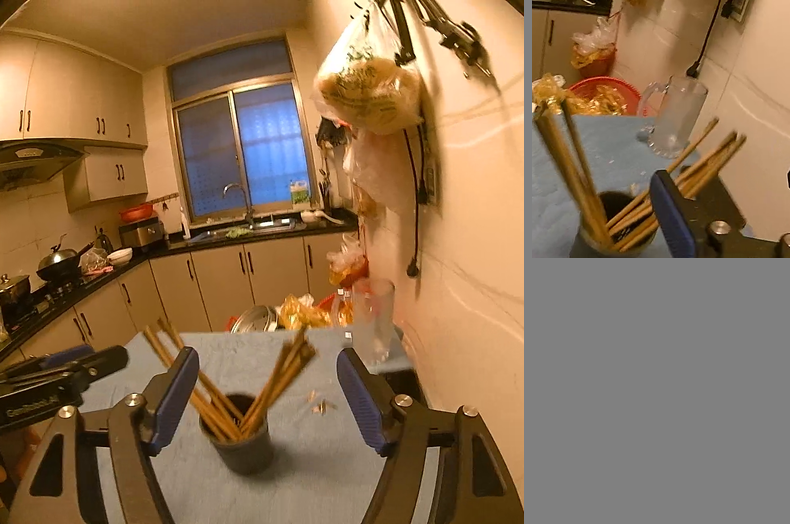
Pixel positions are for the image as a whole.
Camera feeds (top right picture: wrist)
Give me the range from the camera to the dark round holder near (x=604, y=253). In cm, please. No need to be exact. Approx. 24 centimetres.
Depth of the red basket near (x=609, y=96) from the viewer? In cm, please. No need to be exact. Approx. 98 centimetres.
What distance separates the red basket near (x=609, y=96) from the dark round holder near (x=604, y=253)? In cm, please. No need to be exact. Approx. 80 centimetres.
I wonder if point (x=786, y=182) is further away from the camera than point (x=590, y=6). No.
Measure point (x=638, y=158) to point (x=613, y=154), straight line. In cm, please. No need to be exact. Approx. 5 centimetres.
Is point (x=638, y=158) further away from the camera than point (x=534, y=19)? No.
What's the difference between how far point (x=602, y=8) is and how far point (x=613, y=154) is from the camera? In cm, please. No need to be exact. Approx. 83 centimetres.
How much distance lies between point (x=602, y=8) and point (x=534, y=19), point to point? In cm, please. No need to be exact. Approx. 37 centimetres.
